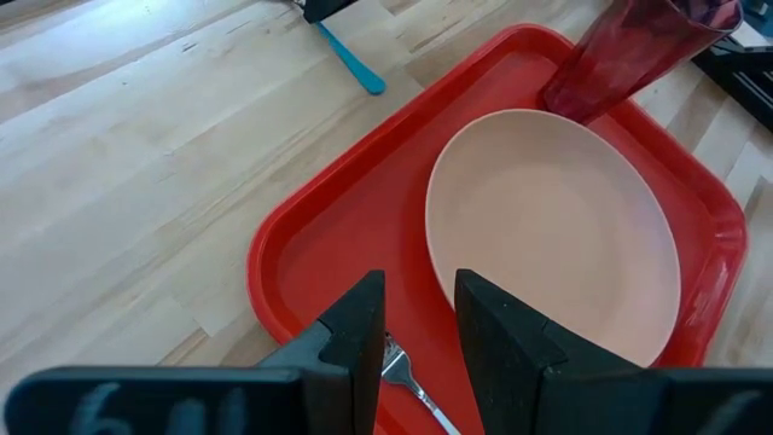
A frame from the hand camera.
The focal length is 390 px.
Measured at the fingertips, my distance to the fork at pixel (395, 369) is 209 millimeters.
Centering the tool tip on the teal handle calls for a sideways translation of 29 millimeters to the left.
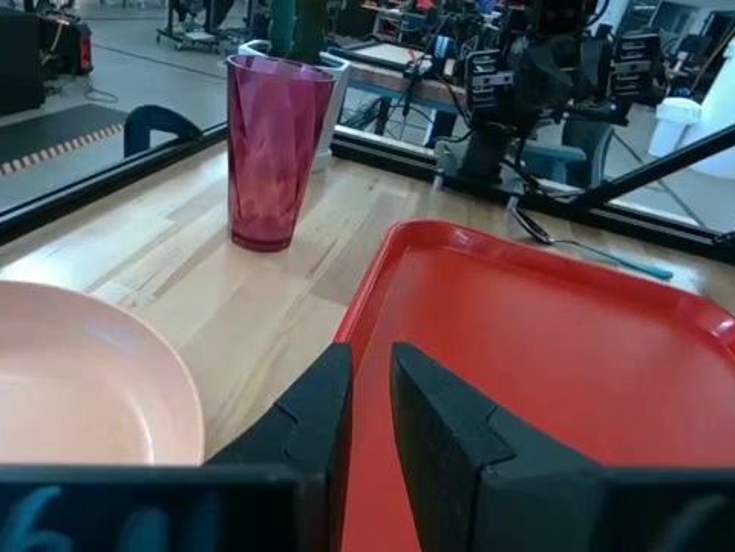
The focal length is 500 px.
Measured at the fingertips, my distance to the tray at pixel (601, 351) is 382 millimeters.
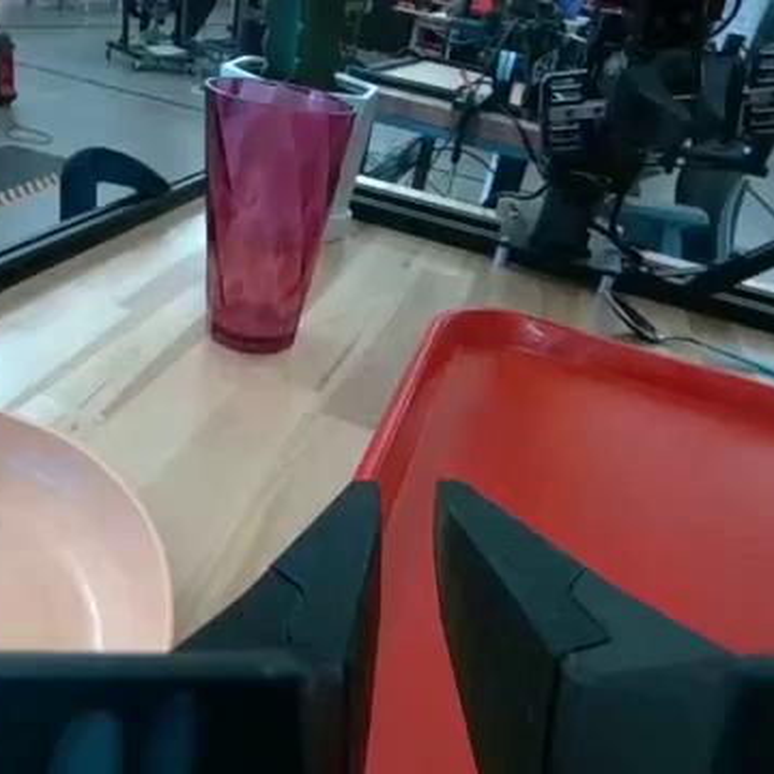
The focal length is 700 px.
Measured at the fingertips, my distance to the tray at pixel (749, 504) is 383 millimeters.
